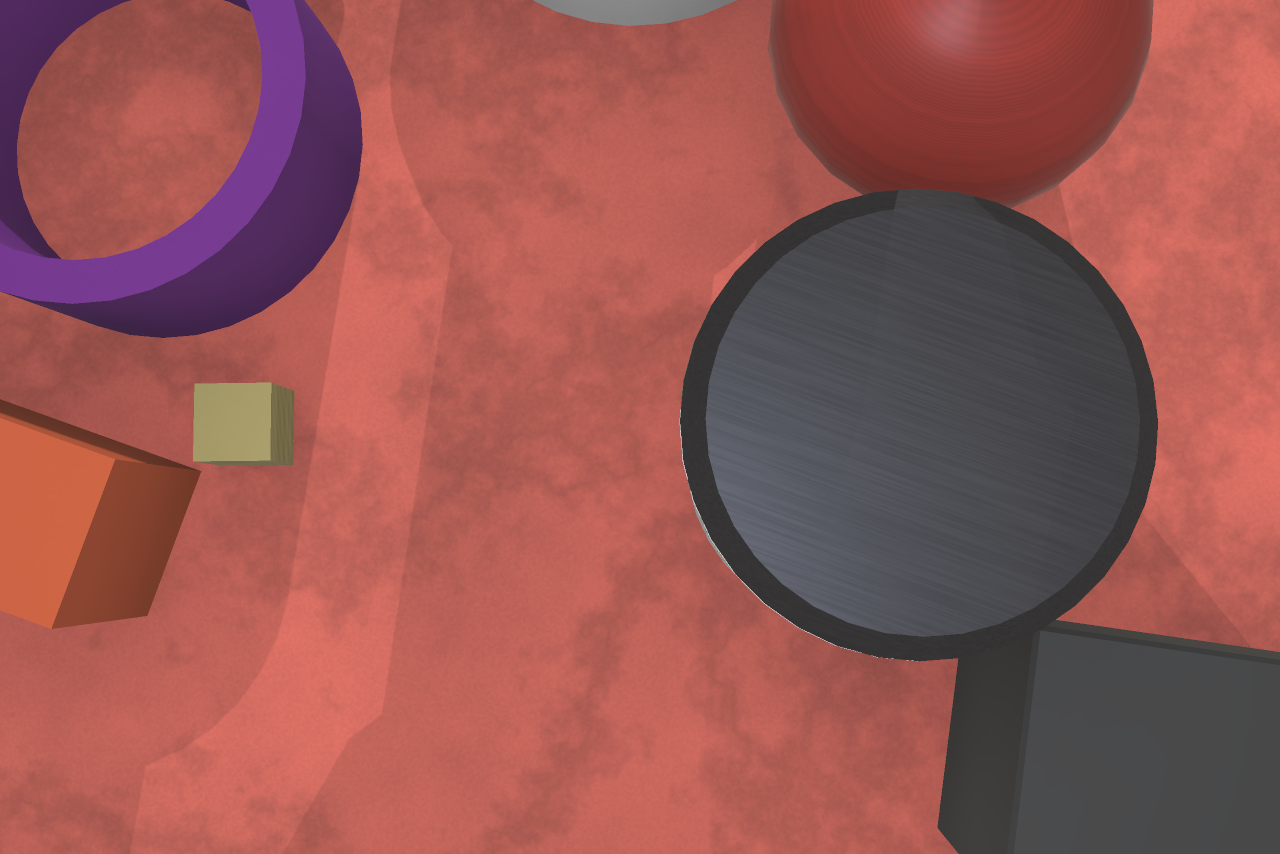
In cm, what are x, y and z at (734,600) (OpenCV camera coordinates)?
(2.2, 4.0, 32.0)

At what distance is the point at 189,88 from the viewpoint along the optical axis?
0.336 meters

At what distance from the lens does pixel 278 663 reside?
0.323m

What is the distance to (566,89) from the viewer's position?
0.331m

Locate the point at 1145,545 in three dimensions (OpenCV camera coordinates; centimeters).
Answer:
(11.6, 2.7, 31.6)

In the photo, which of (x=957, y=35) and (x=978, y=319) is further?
(x=957, y=35)

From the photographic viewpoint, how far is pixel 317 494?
1.069 feet

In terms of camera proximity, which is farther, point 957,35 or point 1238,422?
point 1238,422

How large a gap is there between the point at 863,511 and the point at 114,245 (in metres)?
0.210

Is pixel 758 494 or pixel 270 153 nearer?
pixel 758 494

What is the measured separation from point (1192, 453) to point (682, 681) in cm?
12.9

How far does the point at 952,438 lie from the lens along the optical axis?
21.1 centimetres

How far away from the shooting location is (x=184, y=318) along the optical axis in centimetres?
31.2

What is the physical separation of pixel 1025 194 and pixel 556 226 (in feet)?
0.357

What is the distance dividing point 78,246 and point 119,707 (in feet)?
0.363

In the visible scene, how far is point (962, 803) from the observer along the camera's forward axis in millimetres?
289

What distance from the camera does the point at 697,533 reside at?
0.321 m
